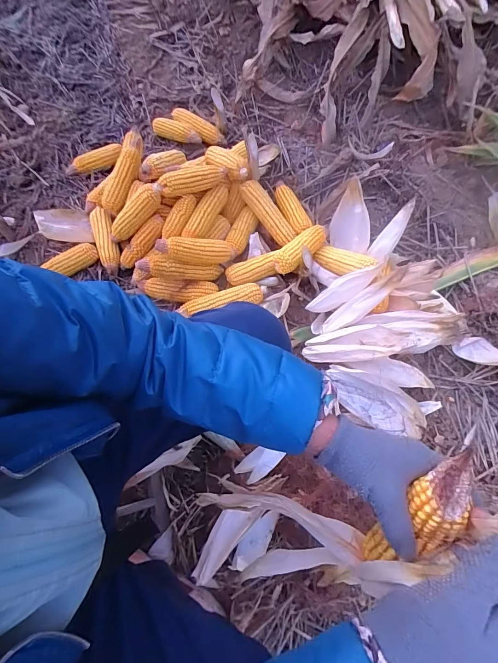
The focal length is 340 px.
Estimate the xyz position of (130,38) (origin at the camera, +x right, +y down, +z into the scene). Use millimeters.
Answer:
(-532, -1312, 1532)

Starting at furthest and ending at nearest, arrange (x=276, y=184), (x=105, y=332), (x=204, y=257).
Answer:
(x=276, y=184), (x=204, y=257), (x=105, y=332)

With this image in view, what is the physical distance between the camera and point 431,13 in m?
0.862

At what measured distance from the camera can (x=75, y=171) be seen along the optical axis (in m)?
1.019

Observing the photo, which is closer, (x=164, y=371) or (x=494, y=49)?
(x=164, y=371)

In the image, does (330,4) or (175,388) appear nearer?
(175,388)

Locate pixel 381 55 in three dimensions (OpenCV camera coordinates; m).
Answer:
(0.410, -0.853, 1.058)

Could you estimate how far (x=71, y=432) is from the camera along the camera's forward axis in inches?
9.69

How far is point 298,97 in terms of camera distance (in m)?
1.108

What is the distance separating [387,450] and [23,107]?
1.629 metres

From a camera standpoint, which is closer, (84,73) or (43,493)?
(43,493)

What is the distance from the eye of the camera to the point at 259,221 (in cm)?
91.9

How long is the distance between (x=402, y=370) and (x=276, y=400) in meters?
0.477

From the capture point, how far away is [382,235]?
78.6 centimetres

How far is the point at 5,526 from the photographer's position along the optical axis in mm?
175

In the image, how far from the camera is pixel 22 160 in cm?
109.9

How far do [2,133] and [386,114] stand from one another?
1.273m

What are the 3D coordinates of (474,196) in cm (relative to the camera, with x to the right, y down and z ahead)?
(60.2, -36.1, 91.4)

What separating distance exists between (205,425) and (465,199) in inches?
37.87

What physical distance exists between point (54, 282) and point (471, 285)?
2.779ft

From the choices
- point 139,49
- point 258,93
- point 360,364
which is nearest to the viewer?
point 360,364

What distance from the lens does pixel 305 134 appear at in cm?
107.0

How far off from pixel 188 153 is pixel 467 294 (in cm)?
93.7
